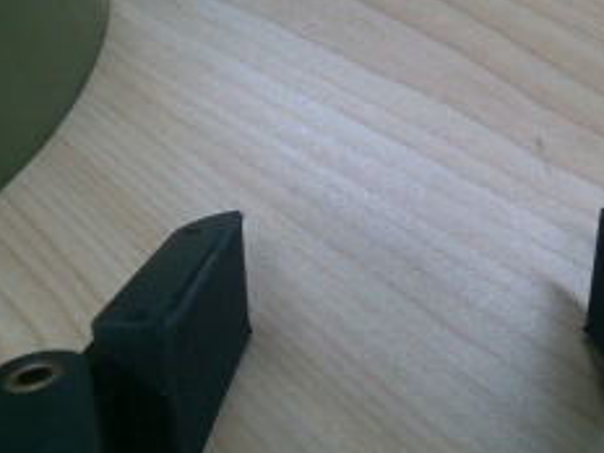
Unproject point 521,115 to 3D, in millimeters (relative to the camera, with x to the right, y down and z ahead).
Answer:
(51, -26, 125)

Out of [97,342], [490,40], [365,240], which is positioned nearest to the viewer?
[97,342]

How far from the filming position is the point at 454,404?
0.319 ft

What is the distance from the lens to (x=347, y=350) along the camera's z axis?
10.4cm

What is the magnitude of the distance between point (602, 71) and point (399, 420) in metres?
0.097

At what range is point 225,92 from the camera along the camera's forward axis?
0.138m

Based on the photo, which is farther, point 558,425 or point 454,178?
point 454,178

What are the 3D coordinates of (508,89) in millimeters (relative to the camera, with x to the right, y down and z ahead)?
(49, -33, 129)

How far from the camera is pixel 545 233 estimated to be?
11.1cm

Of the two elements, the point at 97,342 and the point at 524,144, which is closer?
the point at 97,342

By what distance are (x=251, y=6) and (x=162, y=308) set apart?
0.109 meters

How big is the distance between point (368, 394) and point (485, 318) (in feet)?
0.085

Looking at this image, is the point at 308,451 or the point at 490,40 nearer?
the point at 308,451

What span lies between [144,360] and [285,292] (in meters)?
0.049

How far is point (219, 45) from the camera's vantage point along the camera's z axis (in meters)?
0.146

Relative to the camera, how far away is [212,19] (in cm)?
15.1

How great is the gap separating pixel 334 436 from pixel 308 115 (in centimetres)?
7.0

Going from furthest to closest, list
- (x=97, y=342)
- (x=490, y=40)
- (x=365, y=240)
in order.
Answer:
(x=490, y=40) > (x=365, y=240) > (x=97, y=342)

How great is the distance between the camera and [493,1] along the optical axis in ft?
0.473

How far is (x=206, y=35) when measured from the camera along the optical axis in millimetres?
148

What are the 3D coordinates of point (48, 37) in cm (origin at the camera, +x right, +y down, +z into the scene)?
(-5.4, -4.1, 12.7)

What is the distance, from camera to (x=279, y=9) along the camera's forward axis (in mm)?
150
